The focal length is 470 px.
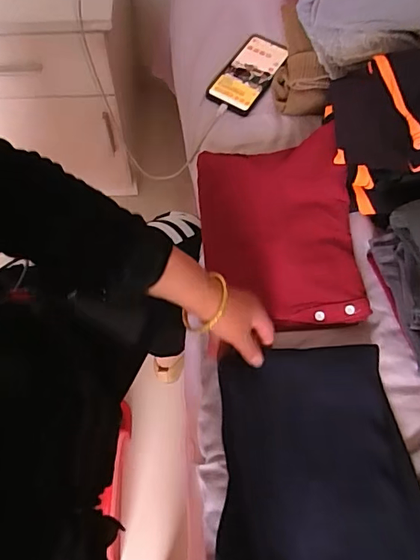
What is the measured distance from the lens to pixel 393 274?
1.898ft

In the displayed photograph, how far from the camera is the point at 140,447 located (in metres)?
0.99

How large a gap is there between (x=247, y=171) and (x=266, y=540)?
16.55 inches

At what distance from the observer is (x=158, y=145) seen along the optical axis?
3.784 ft

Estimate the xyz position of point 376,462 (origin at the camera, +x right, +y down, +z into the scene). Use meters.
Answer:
(0.168, 0.182, 0.513)

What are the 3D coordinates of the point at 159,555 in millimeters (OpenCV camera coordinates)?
(-94, 493, 896)

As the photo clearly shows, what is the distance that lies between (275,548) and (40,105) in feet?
2.63

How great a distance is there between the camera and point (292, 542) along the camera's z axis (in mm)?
478

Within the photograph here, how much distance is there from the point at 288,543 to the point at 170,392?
0.58 metres

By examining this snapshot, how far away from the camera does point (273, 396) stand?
0.53m

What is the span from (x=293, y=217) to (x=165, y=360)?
485 mm

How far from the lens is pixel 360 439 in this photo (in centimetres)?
51.9

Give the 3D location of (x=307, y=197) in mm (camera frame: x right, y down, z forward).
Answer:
(131, -114, 635)

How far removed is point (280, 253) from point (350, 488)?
0.868 ft

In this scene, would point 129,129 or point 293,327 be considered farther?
point 129,129

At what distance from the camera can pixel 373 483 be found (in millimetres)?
503

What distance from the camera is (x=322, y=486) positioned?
0.50m

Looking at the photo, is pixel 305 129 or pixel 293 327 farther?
pixel 305 129

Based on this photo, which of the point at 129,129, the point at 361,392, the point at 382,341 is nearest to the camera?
the point at 361,392

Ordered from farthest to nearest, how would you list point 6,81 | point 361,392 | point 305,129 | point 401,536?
1. point 6,81
2. point 305,129
3. point 361,392
4. point 401,536

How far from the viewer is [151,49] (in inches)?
41.52

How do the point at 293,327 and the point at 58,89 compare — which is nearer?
the point at 293,327

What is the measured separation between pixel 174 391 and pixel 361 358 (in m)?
0.56
